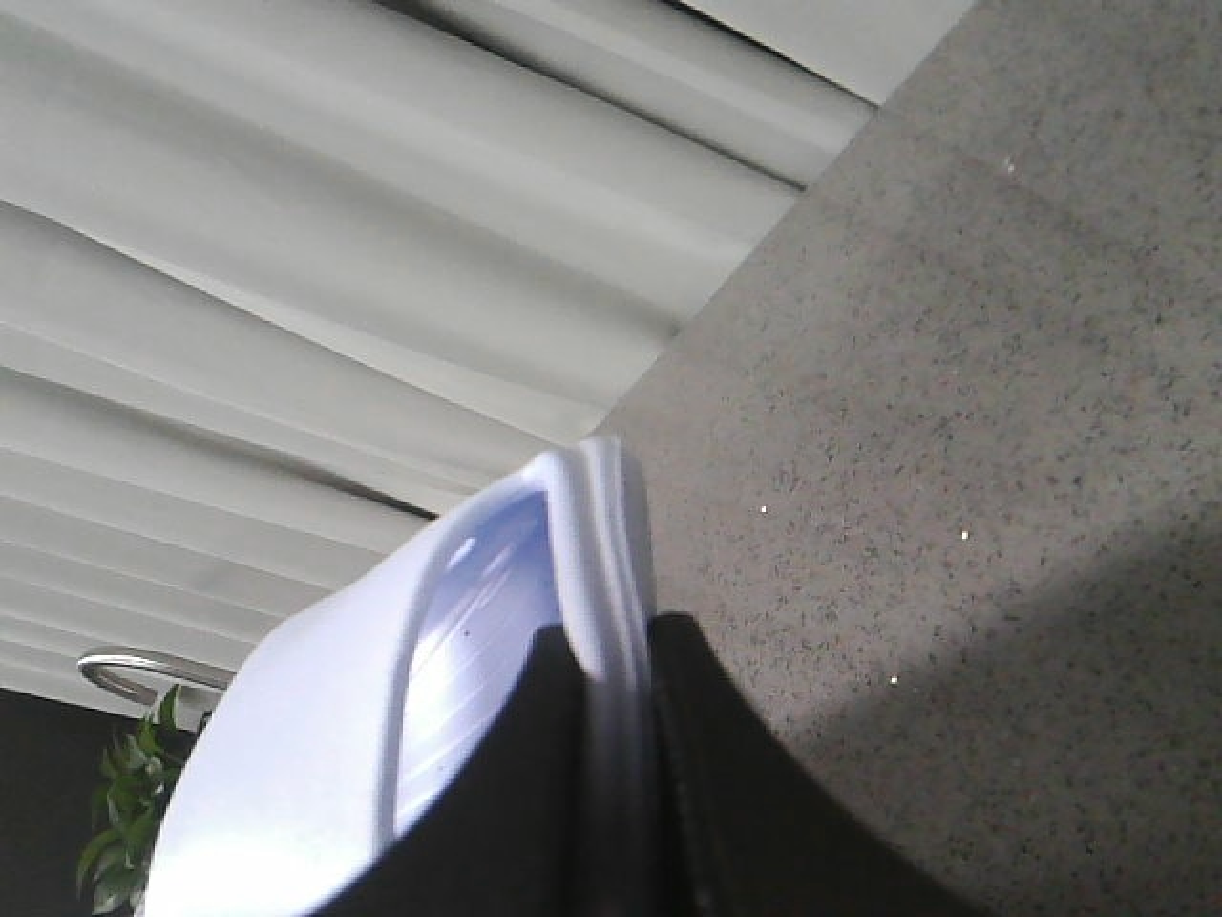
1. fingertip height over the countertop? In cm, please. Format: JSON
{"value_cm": 18.6}
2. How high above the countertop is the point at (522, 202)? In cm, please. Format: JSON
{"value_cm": 15.1}
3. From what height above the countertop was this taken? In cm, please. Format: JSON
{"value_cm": 23.3}
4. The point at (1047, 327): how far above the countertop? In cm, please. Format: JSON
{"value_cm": 0.0}
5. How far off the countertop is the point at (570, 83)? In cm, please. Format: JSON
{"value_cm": 16.0}
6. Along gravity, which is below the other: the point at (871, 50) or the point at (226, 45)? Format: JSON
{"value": "point at (871, 50)"}
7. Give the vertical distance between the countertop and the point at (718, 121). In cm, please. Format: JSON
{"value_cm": 7.1}
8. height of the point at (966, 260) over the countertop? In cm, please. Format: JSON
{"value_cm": 0.0}
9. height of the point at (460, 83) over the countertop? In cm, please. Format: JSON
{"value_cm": 22.1}
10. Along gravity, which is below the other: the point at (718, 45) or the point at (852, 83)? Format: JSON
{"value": "point at (852, 83)"}
